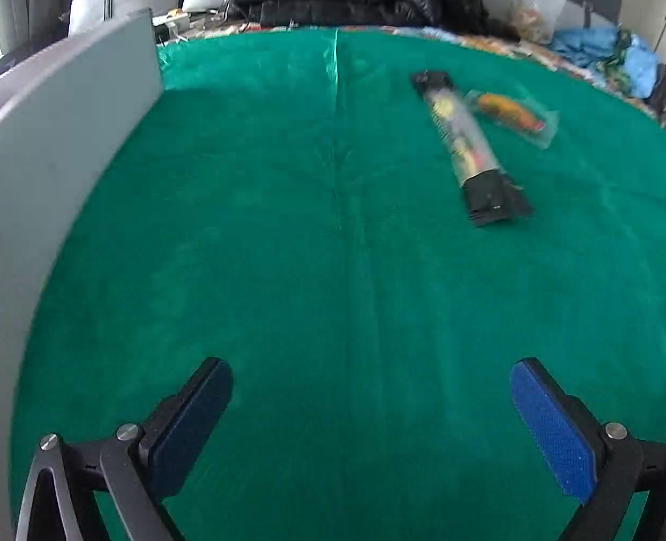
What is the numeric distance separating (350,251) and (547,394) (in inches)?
4.74

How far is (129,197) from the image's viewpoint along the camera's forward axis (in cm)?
19.7

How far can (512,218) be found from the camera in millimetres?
191

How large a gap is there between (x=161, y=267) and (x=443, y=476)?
173mm

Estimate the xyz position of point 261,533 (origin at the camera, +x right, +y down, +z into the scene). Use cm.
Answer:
(-3.2, 10.3, 9.8)

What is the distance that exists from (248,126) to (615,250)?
304mm

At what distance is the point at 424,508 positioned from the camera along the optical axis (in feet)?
0.34

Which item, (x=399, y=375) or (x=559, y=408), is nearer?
(x=559, y=408)

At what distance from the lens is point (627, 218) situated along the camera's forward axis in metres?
0.20

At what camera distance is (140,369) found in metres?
0.13

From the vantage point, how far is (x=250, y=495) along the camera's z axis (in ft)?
0.35

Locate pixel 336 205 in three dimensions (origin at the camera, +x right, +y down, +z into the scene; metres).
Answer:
(0.002, -0.038, 0.192)

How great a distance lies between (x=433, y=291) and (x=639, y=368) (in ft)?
0.48

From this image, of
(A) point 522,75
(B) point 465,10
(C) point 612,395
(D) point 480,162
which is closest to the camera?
(C) point 612,395

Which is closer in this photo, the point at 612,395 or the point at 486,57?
the point at 612,395

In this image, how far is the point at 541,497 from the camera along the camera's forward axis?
99mm

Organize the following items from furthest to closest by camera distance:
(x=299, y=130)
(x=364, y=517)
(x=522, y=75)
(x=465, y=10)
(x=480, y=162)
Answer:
(x=465, y=10) > (x=522, y=75) > (x=299, y=130) > (x=480, y=162) > (x=364, y=517)

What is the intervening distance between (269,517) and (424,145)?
252 millimetres

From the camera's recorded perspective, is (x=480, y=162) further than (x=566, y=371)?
Yes

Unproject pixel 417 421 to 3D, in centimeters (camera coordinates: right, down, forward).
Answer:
(3.4, 6.4, 12.5)

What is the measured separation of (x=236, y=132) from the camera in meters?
0.24

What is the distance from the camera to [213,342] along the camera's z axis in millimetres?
144

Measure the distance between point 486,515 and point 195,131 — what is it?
314mm
